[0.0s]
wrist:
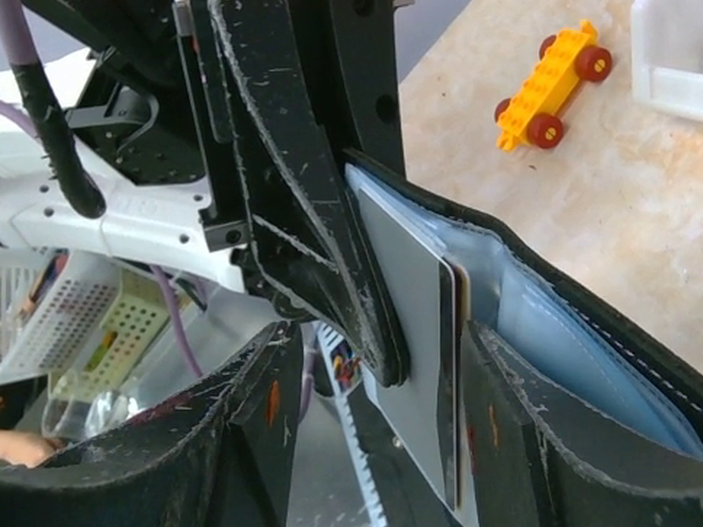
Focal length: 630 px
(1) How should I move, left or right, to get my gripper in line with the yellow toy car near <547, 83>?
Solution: The yellow toy car near <547, 83> is positioned to the gripper's right.
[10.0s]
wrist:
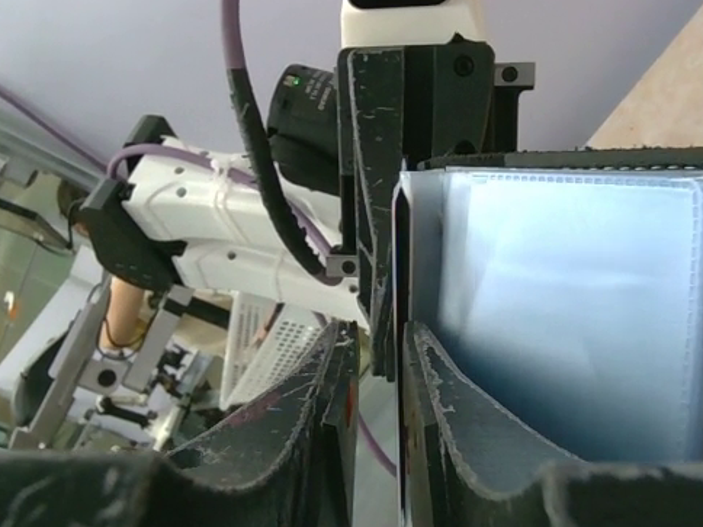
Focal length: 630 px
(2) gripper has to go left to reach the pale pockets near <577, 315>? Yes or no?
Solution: no
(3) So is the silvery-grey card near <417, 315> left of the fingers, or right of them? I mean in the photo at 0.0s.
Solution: For alignment with the silvery-grey card near <417, 315>, the direction of travel is right.
